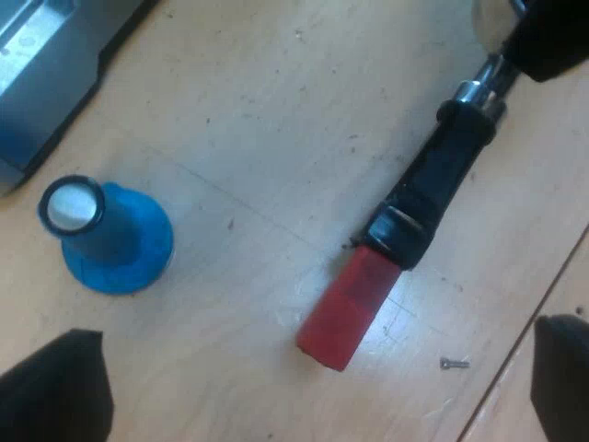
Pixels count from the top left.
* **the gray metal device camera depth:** 24 centimeters.
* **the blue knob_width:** 5 centimeters.
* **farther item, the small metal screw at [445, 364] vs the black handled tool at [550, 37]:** The small metal screw.
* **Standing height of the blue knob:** 7 centimeters.
